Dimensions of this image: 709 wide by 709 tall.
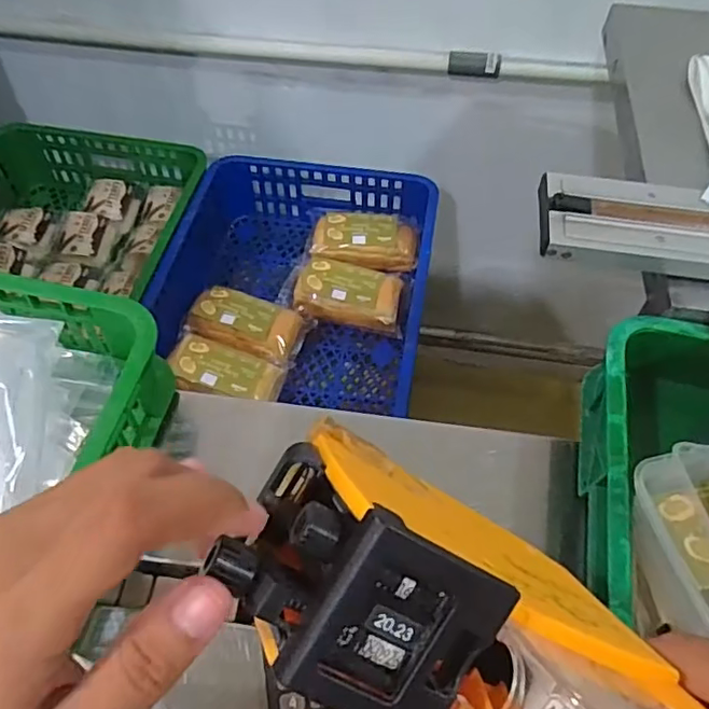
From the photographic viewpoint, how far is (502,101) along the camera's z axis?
1227mm

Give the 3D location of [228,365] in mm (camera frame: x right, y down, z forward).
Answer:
(-192, 17, 930)

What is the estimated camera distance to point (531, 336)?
1.573 m

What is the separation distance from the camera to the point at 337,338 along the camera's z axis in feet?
3.497

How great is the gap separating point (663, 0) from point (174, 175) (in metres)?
0.910

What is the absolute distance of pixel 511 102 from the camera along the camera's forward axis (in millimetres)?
1220

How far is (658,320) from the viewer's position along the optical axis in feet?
1.766

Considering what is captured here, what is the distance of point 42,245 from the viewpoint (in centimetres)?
111.6

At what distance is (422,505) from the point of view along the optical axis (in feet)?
0.672

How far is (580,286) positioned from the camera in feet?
5.167

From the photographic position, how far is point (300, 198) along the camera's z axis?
1165 mm

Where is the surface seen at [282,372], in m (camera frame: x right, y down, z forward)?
(-0.112, 0.028, 0.953)

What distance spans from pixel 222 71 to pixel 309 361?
647 millimetres

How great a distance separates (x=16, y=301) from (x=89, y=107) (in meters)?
0.948

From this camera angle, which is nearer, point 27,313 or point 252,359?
point 27,313

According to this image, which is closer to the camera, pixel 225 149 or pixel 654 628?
pixel 654 628

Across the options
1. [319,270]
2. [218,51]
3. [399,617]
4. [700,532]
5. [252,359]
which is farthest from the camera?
[218,51]

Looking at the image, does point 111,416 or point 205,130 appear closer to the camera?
point 111,416

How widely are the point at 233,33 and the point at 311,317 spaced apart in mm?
601

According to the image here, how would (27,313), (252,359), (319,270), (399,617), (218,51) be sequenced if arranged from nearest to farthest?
(399,617), (27,313), (252,359), (319,270), (218,51)

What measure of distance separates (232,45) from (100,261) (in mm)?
500

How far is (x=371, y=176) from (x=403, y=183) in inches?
2.39

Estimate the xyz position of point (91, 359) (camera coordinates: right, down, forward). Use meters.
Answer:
(-0.258, 0.005, 0.596)
